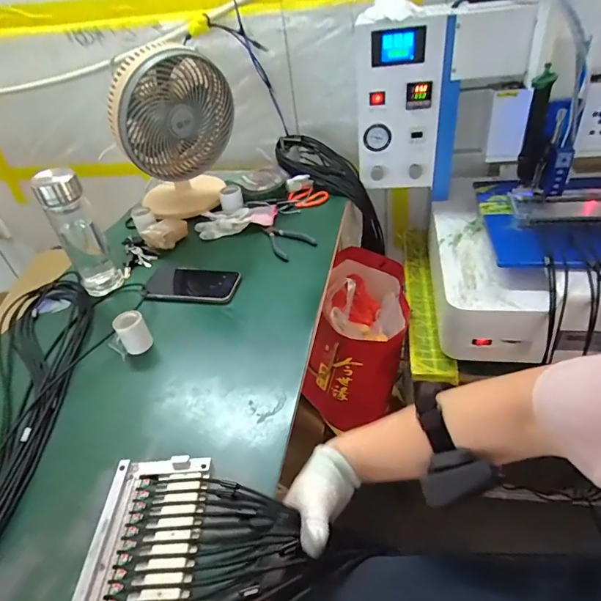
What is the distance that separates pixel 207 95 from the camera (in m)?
0.80

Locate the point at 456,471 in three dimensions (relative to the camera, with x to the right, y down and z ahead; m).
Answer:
(0.149, 0.163, 0.402)

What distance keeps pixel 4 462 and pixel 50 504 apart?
0.09 m

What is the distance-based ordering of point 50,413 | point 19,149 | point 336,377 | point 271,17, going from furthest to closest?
1. point 19,149
2. point 271,17
3. point 336,377
4. point 50,413

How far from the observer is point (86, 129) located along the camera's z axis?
4.249 ft

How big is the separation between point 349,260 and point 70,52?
96.9 cm

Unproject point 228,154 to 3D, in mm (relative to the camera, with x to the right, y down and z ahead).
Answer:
(-220, -446, 1286)

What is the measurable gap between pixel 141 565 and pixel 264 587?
0.12 meters

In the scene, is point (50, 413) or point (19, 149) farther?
point (19, 149)

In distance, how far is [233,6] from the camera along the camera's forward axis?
97.3 cm

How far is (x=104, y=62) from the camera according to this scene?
1.11 metres

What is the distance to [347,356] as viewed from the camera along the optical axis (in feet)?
2.59

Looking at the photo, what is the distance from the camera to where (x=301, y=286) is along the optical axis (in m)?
0.68

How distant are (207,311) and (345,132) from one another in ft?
2.14

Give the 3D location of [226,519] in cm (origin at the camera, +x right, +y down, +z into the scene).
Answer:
(-7.2, 21.2, 40.8)

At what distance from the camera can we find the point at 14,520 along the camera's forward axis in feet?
1.45

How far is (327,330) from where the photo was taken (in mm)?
781

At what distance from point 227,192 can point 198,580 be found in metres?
0.69

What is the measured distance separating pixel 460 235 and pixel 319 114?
0.52 m

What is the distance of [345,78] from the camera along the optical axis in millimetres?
922

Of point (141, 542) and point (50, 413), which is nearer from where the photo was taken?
point (141, 542)

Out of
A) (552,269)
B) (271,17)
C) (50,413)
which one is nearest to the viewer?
(50,413)

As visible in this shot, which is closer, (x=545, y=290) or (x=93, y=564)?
(x=93, y=564)
